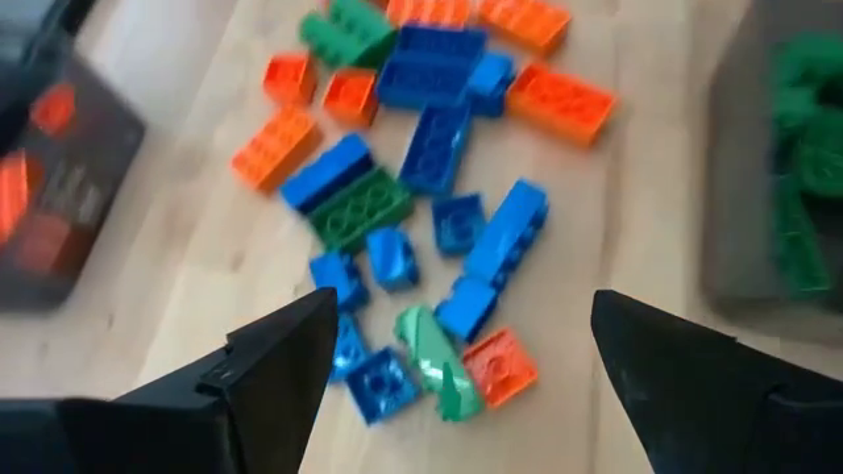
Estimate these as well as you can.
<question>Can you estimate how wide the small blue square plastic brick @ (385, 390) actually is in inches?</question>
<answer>1.3 inches.</answer>
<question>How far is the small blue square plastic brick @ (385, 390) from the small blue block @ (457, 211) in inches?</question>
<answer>4.5 inches.</answer>
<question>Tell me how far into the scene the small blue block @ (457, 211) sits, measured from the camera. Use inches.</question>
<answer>10.5 inches.</answer>
